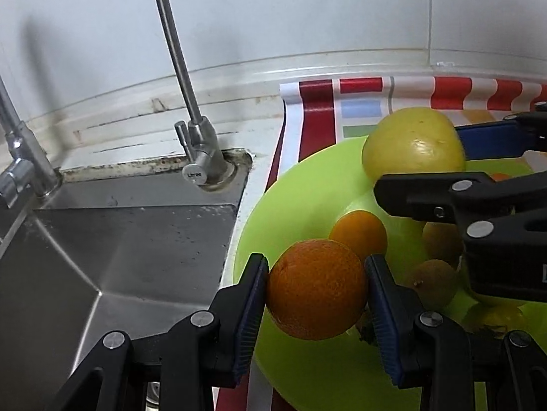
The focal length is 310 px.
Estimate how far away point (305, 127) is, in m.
0.30
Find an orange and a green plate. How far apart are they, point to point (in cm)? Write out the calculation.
Orange: at (318, 289), depth ≈ 9.8 cm
Green plate: at (334, 381), depth ≈ 11.2 cm
Offset in the image plane ≈ 5.1 cm
Depth offset = 11.2 - 9.8 = 1.4 cm
Distance = sqrt(offset in the image plane^2 + depth offset^2) = sqrt(5.1^2 + 1.4^2) = 5.3 cm
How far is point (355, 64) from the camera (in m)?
0.30
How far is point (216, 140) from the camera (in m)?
0.26
